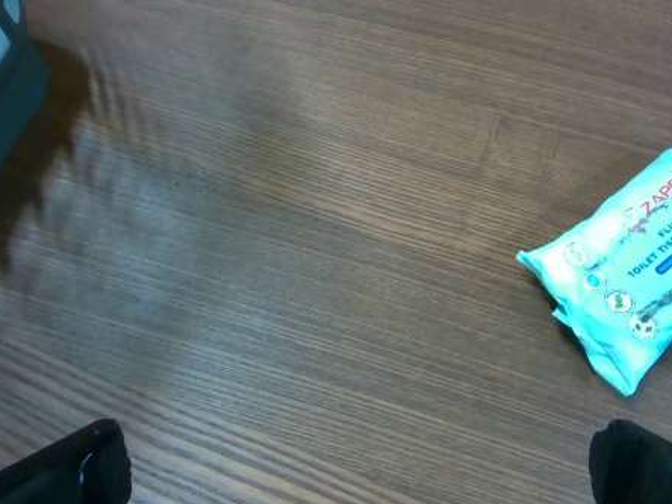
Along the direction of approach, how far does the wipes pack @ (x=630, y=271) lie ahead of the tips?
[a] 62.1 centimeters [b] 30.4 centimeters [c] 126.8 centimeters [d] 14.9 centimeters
[d] 14.9 centimeters
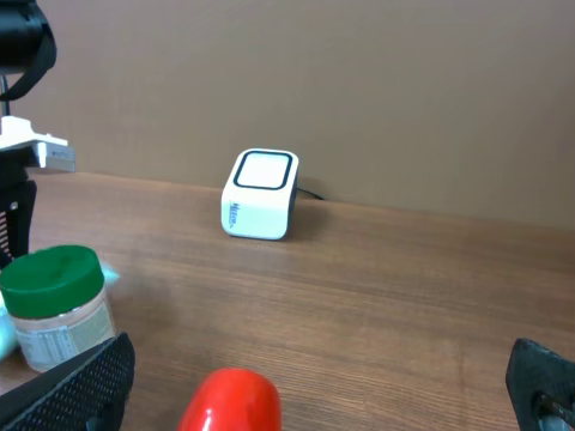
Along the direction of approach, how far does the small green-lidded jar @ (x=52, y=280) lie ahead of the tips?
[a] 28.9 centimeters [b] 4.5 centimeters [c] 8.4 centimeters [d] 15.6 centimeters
[d] 15.6 centimeters
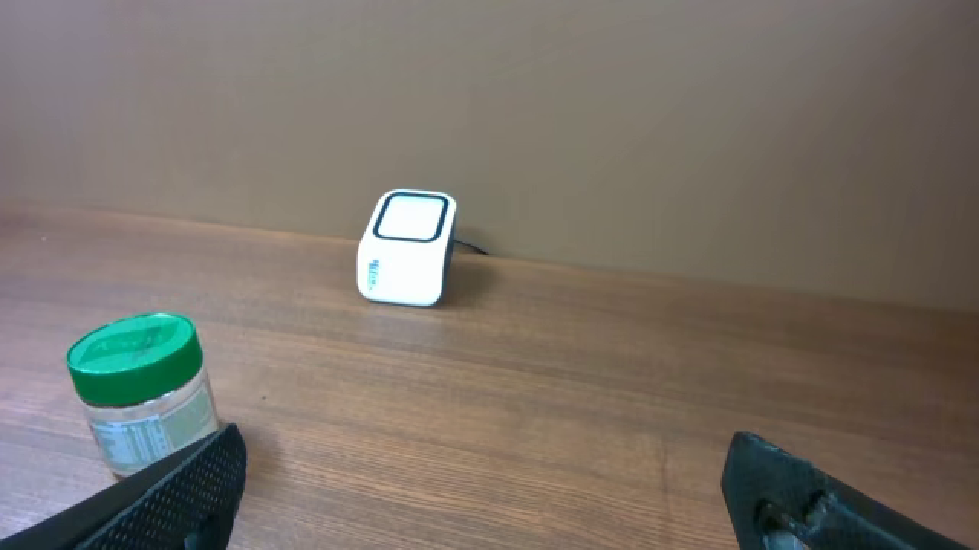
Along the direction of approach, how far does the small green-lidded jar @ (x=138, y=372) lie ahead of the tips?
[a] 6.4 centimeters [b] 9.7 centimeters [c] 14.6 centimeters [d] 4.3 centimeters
[c] 14.6 centimeters
